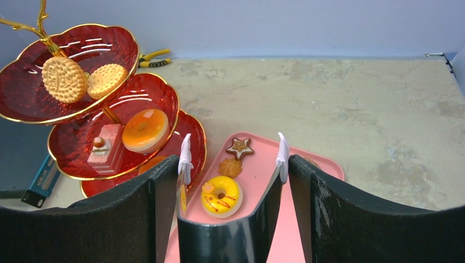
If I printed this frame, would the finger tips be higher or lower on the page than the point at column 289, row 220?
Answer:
higher
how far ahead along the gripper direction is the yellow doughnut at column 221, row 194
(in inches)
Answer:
3.5 inches
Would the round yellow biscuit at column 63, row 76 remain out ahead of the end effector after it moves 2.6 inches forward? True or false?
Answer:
true
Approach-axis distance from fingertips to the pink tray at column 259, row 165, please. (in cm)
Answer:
14.6 centimetres
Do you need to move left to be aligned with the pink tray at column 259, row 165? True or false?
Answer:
false
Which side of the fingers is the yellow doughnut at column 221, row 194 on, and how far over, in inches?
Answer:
0.9 inches to the left
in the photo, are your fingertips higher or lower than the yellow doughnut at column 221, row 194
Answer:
higher
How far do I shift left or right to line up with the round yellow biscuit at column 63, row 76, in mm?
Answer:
178 millimetres to the left
